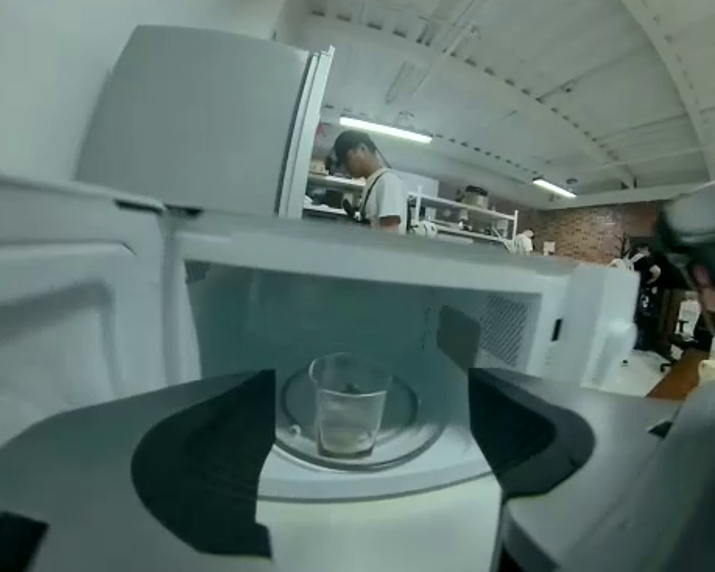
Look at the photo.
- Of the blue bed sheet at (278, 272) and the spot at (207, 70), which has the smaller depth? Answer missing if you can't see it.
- missing
- Is the microwave at (588, 312) nearer the camera than the spot at (474, 353), or is it the reverse? Answer missing if you can't see it.
- The closer one is the microwave at (588, 312).
